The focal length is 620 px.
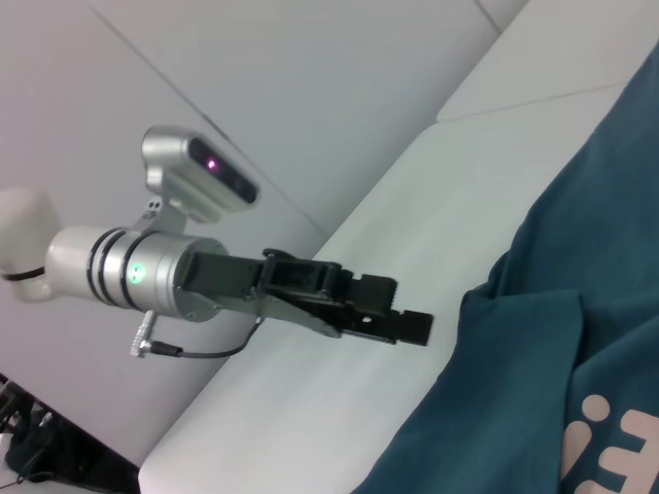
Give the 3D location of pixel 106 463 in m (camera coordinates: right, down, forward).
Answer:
(-0.625, 0.583, 1.718)

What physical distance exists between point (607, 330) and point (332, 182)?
576 mm

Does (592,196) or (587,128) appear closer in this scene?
(592,196)

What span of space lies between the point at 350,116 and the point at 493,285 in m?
0.497

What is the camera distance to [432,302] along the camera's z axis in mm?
536

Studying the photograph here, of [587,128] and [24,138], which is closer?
[587,128]

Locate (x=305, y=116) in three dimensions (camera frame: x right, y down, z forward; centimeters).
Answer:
(-4.2, -18.3, 85.8)

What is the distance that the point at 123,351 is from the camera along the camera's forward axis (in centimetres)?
78.9

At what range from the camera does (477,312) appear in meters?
0.420

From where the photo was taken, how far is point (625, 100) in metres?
0.515

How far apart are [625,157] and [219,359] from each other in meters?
0.568

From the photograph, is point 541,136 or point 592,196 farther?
point 541,136

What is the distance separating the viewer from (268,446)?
573 millimetres

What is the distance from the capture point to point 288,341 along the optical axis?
704 millimetres

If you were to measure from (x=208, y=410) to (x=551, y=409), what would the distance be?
1.614 ft

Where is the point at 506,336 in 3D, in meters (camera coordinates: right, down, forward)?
(0.106, 0.054, 0.392)

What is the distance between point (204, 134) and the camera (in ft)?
2.687

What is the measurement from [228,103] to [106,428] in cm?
43.6

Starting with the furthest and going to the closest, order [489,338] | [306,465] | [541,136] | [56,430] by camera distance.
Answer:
1. [56,430]
2. [541,136]
3. [306,465]
4. [489,338]

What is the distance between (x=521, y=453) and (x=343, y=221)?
23.76 inches

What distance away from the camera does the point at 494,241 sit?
0.531m

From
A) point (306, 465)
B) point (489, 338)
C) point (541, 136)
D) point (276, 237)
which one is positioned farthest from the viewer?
point (276, 237)

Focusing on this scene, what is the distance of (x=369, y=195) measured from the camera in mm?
846
